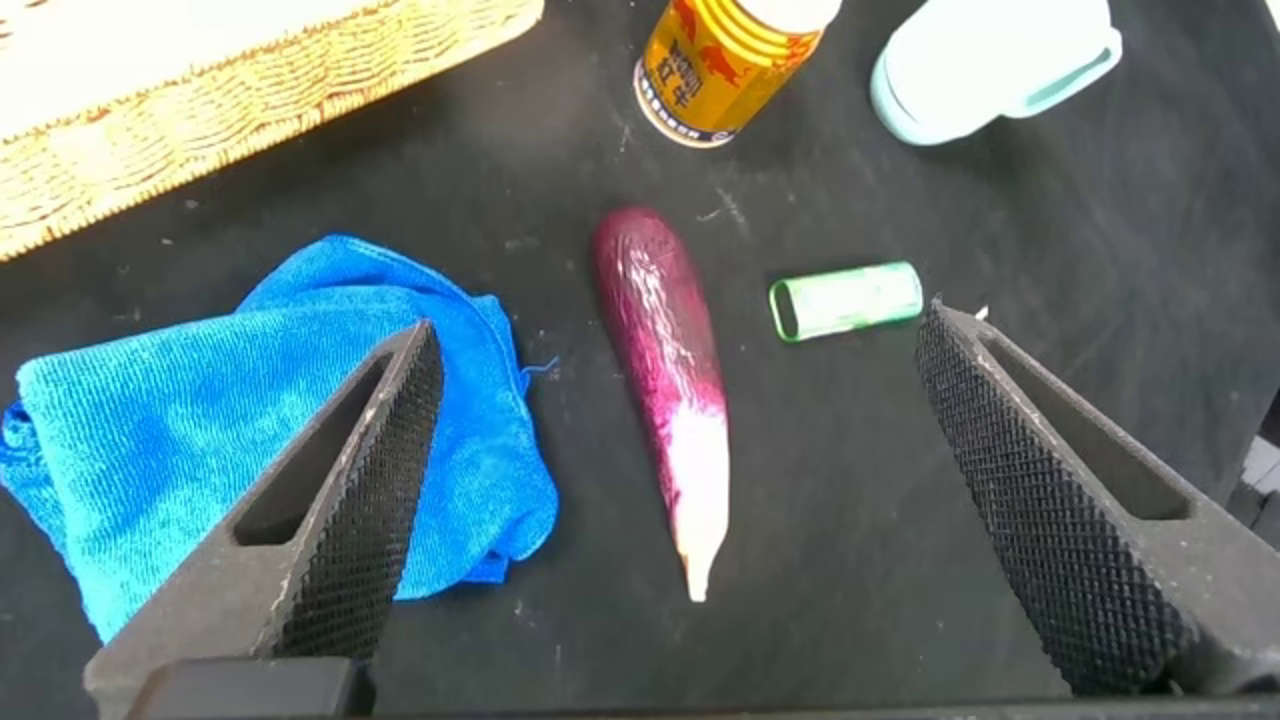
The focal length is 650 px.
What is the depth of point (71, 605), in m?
0.212
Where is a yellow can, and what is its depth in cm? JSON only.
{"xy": [723, 59], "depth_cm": 28.2}
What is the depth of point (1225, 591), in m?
0.067
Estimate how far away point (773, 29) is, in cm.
26.6
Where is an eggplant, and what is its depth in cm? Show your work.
Location: (671, 381)
Edge pixels: (626, 208), (723, 538)
Span in pixels = √((723 - 626)² + (538 - 208)²) = 344 px
Real span ≈ 14.9 cm
Depth = focal length × real span / span in pixels = 650 × 14.9 / 344 = 28.2 cm
